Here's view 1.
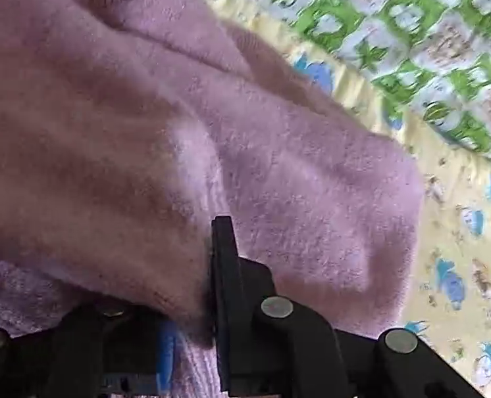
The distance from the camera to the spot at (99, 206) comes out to 96 millimeters.
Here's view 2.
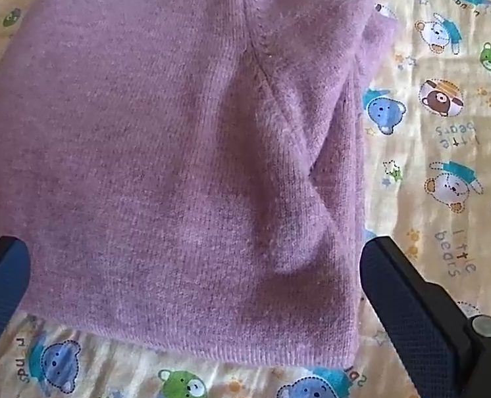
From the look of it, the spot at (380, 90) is 244 millimeters from the camera.
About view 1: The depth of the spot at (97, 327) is 75 millimeters.
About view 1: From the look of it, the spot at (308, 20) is 265 millimeters from the camera.
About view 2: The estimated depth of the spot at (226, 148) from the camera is 170 millimeters.
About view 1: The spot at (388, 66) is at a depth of 273 millimeters.
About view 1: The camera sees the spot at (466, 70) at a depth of 262 millimeters.
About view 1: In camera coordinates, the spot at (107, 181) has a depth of 100 millimeters.
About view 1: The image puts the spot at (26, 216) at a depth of 89 millimeters.
